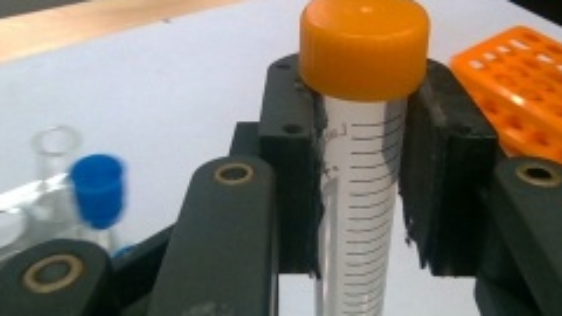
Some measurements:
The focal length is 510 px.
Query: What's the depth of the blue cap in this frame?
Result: 15.2 cm
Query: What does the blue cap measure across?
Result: 1.3 cm
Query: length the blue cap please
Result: 2.3 cm
